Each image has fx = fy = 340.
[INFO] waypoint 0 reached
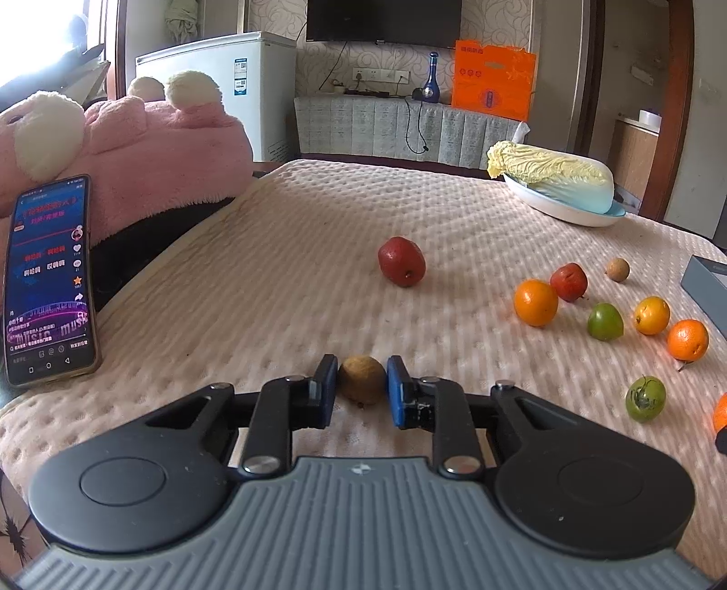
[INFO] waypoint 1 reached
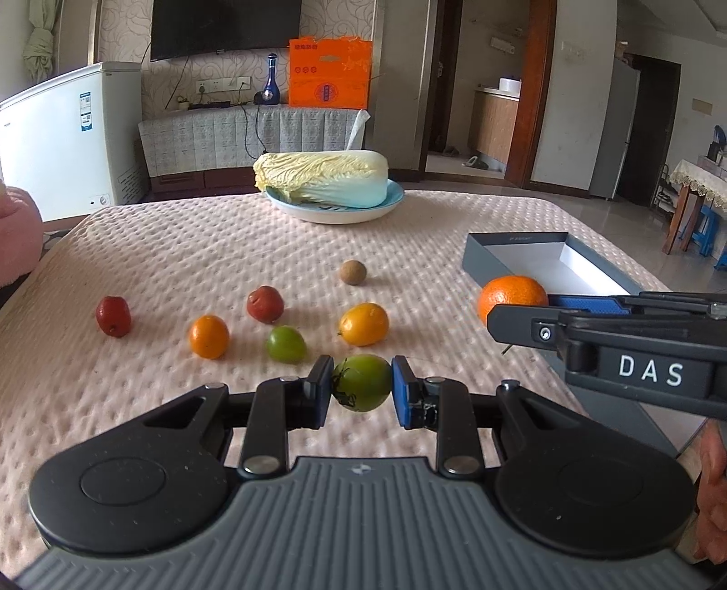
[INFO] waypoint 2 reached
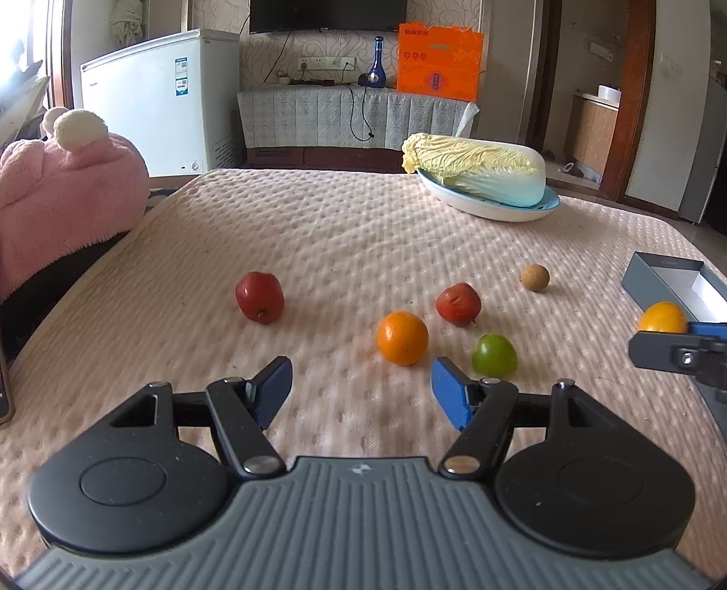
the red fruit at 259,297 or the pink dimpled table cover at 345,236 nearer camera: the red fruit
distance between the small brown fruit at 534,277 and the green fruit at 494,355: 0.115 m
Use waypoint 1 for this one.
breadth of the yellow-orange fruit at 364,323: 0.039 m
